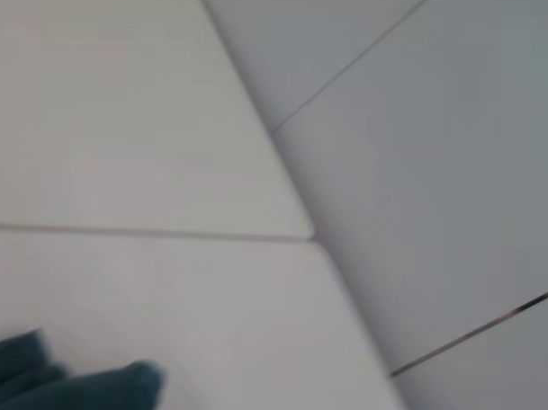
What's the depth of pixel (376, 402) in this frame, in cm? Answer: around 65.9 cm
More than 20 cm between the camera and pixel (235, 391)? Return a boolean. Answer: true
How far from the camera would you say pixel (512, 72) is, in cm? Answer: around 64.5 cm
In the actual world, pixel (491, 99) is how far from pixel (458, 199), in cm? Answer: around 12.3 cm
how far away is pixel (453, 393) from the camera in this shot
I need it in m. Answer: around 0.667 m
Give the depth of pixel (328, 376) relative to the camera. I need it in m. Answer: around 0.611 m
